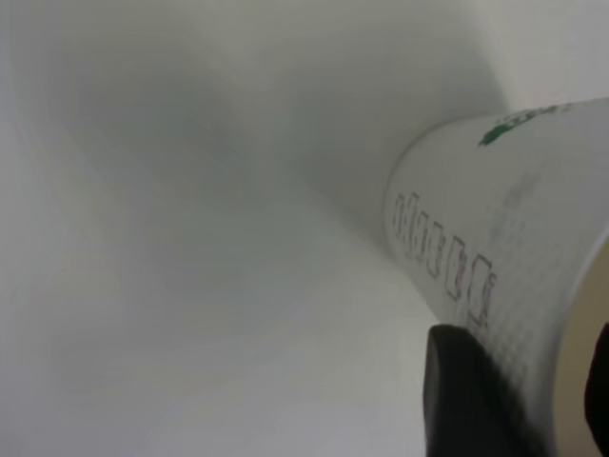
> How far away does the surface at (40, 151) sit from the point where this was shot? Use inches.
7.5 in
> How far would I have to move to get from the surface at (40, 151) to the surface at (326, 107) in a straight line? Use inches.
3.8 in
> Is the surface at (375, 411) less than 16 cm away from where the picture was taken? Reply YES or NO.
NO
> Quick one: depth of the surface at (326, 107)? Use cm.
20.7 cm
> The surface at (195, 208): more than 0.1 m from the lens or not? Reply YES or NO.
YES
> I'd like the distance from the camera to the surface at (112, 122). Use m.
0.193 m
